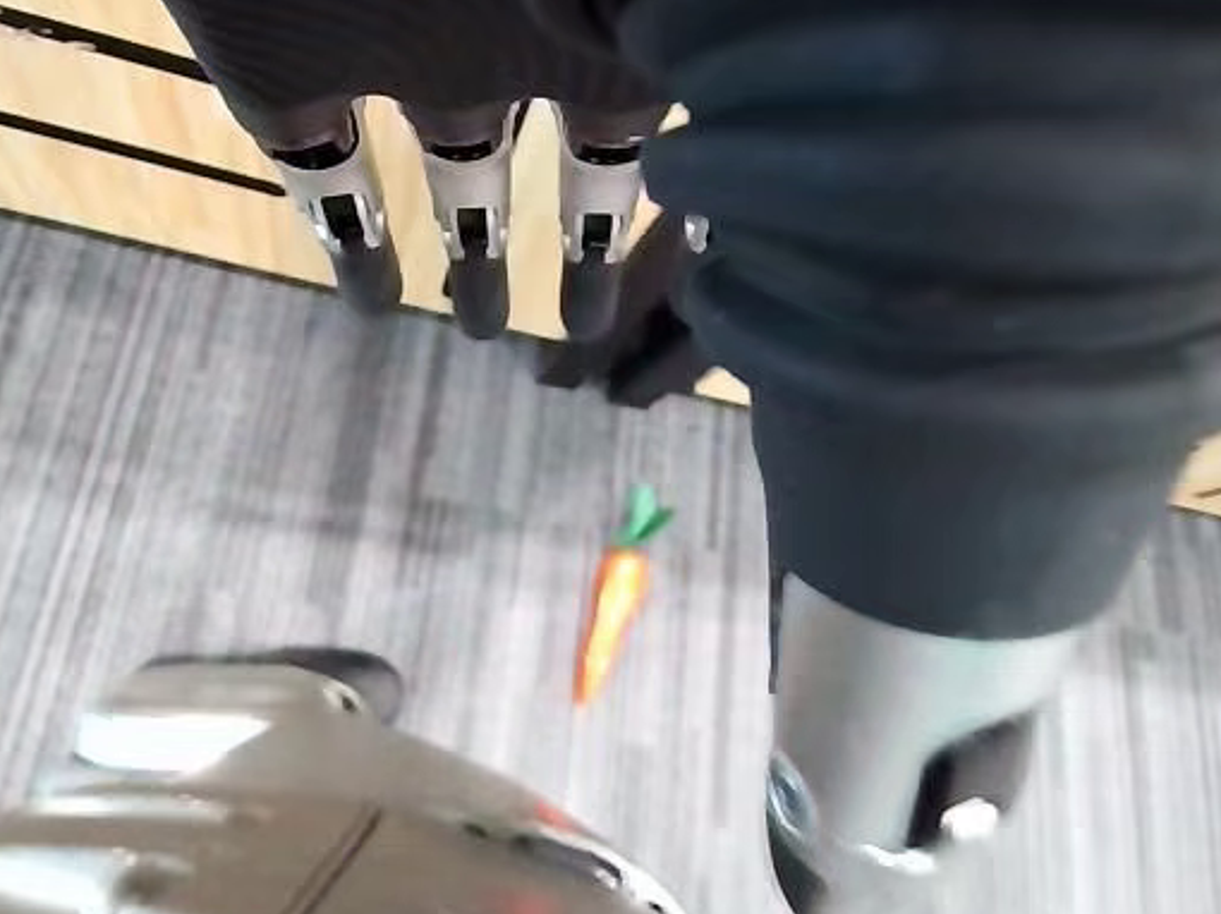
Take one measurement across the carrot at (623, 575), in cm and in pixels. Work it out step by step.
Actual size ≈ 21.1 cm
Opposite edges: (584, 703), (650, 491)
Apparent size = sqrt((650 - 584)^2 + (703 - 491)^2) = 222 px
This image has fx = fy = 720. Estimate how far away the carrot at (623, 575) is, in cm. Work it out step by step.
Depth = focal length * actual size / apparent size = 720 * 21.1 / 222 = 68.4 cm
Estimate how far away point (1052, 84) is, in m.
0.046
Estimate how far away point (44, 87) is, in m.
0.416
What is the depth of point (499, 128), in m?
0.134
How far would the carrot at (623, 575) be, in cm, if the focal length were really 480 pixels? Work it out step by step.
Depth = focal length * actual size / apparent size = 480 * 21.1 / 222 = 45.6 cm
